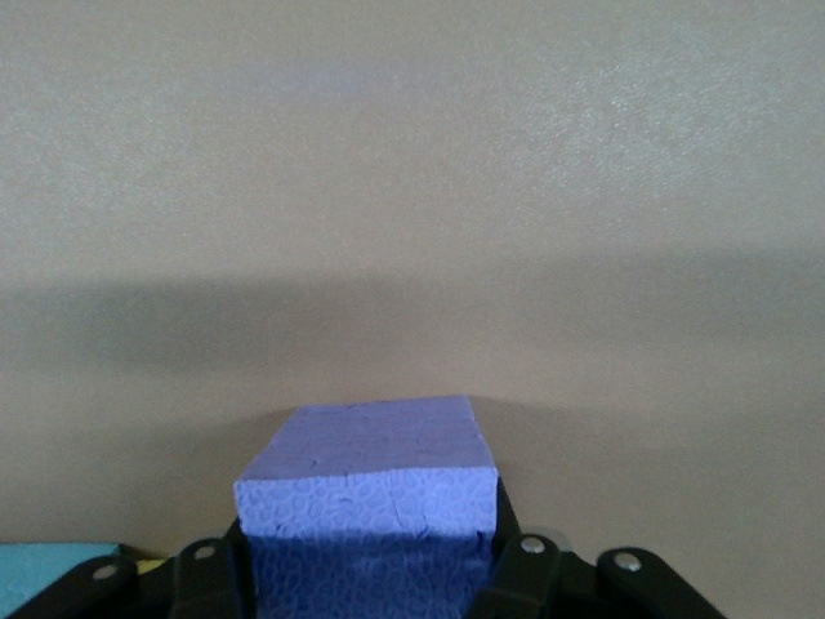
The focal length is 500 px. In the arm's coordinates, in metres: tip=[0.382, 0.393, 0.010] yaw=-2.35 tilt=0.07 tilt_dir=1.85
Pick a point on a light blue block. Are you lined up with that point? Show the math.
Light blue block: at (366, 485)
Going straight down, the gripper lands at: (382, 493)
Offset right in the image ≈ 0.001 m
Offset up in the image ≈ 0.028 m
Image right, in the arm's axes = (cos(yaw), sin(yaw)) = (cos(-2.35), sin(-2.35)) = (-0.703, -0.711)
Image up, in the arm's axes = (-sin(yaw), cos(yaw)) = (0.711, -0.703)
Move = offset right · image right + offset up · image up = 0.001 · (-0.703, -0.711) + 0.028 · (0.711, -0.703) = (0.019, -0.020) m
Target = tip + move = (0.382, 0.393) + (0.019, -0.020) = (0.401, 0.373) m
Distance to move = √(0.019² + (-0.020)²) = 0.028 m
Lined up (within 0.02 m)? 0.028 ≥ 0.02, so no
